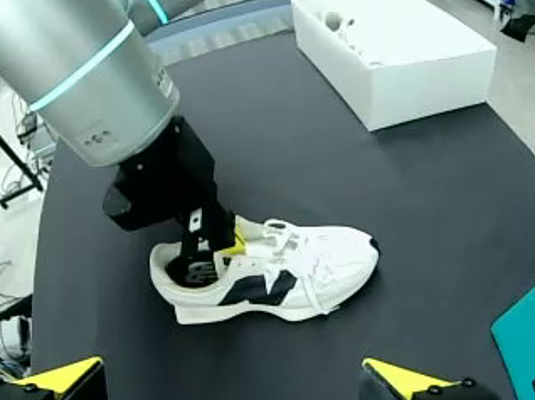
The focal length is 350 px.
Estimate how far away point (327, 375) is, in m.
0.401
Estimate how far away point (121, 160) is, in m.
0.255
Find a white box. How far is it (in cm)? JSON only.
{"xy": [404, 63], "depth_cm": 47.5}
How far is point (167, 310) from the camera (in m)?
0.499
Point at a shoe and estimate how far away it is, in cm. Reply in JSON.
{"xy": [296, 273], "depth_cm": 40.6}
